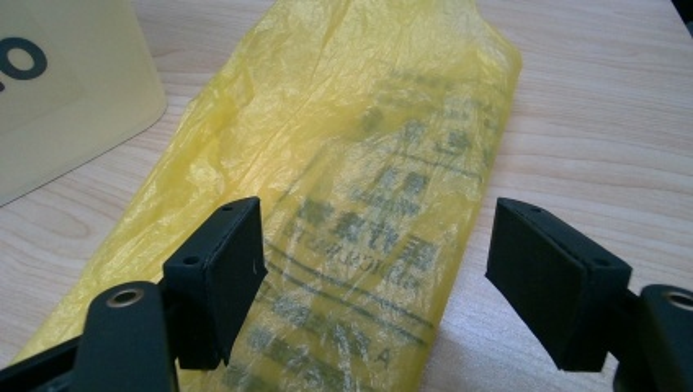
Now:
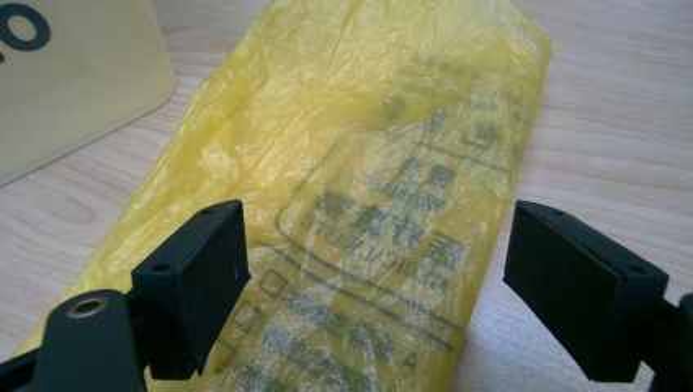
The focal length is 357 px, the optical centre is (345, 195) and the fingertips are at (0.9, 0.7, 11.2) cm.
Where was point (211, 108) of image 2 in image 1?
[198, 126]
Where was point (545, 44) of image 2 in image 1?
[514, 55]
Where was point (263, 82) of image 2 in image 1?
[248, 100]
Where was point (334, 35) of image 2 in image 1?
[315, 53]
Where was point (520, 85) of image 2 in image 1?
[490, 95]
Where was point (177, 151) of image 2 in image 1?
[166, 167]
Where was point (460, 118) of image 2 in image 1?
[434, 128]
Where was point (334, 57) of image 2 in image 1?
[315, 75]
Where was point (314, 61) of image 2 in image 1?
[296, 78]
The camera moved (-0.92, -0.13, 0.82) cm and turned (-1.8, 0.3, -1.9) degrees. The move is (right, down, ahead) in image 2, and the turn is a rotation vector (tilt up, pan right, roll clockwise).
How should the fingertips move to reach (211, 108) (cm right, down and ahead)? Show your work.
Match in image 1: (198, 126)
Lens distortion: small
With the camera's turn undone = (198, 126) rotated by (1.8, -0.3, 1.9) degrees = (197, 109)
Shift in x = 197 - 211 = -14 px
Pixels from centre = 197 - 345 = -148 px
Depth = (focal length * move right - pixels from centre * move ahead) / shift = (357 * (-0.92) - (-148) * 0.82) / (-14) = (-328.44 - (-121.36)) / (-14) = -207.08 / (-14) = 14.8 cm
Right of the camera = (x - centre x) * depth / focal length = (211 - 345) * 14.8 / 357 = -5.6 cm
Down from the camera = (y - centre y) * depth / focal length = (108 - 195) * 14.8 / 357 = -3.6 cm
From the fingertips = (right, down, depth) - fingertips = (-5.6, -3.6, 14.8) - (0.9, 0.7, 11.2) = (-6.5, -4.3, 3.6) cm
Between the fingers? no
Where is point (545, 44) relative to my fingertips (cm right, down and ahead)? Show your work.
Match in image 1: (514, 55)
Lens distortion: small
With the camera's turn undone = (514, 55) rotated by (1.8, -0.3, 1.9) degrees = (519, 48)
Shift in x = 519 - 545 = -26 px
Pixels from centre = 519 - 345 = 174 px
Depth = (focal length * move right - pixels from centre * move ahead) / shift = (357 * (-0.92) - 174 * 0.82) / (-26) = (-328.44 - 142.68) / (-26) = -471.12 / (-26) = 18.1 cm
Right of the camera ~ 10.2 cm
Down from the camera ~ -7.8 cm
From the fingertips = (right, down, depth) - fingertips = (10.2, -7.8, 18.1) - (0.9, 0.7, 11.2) = (9.3, -8.5, 6.9) cm
Between the fingers? no
